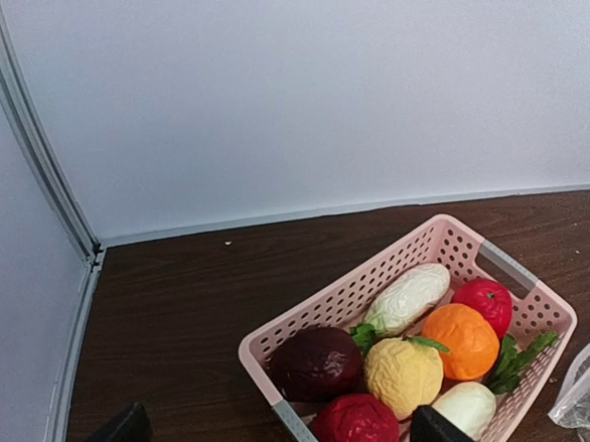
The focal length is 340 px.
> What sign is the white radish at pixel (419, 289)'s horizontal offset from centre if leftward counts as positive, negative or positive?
negative
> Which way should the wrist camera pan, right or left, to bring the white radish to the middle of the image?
right
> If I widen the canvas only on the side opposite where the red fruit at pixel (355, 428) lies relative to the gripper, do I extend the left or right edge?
left
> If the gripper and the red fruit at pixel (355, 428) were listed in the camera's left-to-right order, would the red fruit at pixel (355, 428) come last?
yes
